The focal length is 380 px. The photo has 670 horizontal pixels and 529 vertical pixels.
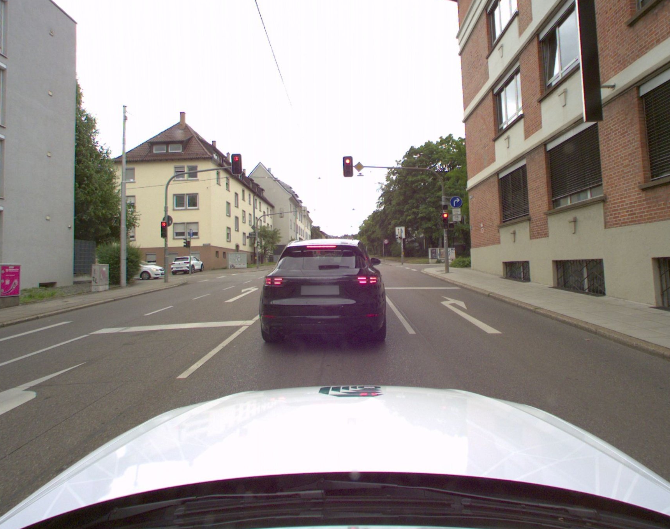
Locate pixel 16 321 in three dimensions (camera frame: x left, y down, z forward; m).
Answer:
(7.93, 1.38, 9.73)

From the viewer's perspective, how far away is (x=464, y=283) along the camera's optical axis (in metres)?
13.9

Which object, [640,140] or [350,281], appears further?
[640,140]

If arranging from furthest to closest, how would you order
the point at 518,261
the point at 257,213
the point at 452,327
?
1. the point at 257,213
2. the point at 518,261
3. the point at 452,327

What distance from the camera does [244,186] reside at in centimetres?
5025

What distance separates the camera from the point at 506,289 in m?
11.6

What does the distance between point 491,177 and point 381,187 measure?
3823 centimetres

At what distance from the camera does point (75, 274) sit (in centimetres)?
1938

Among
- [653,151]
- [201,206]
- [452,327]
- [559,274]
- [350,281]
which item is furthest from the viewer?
[201,206]

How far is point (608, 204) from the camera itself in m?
9.09

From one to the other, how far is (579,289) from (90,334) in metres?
12.2

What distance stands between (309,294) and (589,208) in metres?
8.60

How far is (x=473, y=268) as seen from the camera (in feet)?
63.3

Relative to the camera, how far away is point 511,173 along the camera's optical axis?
52.5 ft

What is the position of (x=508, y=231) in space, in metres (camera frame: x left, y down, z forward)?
(-6.94, -1.34, 14.83)

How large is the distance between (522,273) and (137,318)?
12.9 metres

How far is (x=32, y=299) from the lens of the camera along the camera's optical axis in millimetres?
13351

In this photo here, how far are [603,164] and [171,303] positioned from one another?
41.4 feet

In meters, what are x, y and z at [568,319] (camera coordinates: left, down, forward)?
(-4.50, 1.04, 7.24)

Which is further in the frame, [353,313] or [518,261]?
[518,261]

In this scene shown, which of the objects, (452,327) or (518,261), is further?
(518,261)

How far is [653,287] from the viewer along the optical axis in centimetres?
787

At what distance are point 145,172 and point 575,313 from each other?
40.0 meters
